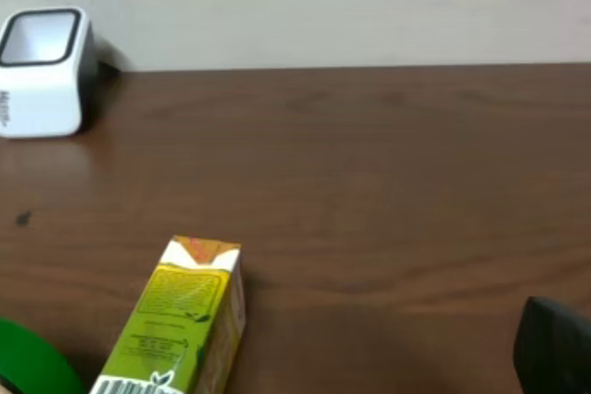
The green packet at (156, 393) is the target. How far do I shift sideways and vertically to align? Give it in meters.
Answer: left by 0.026 and down by 0.098
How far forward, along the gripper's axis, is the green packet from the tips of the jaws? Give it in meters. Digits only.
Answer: 0.079
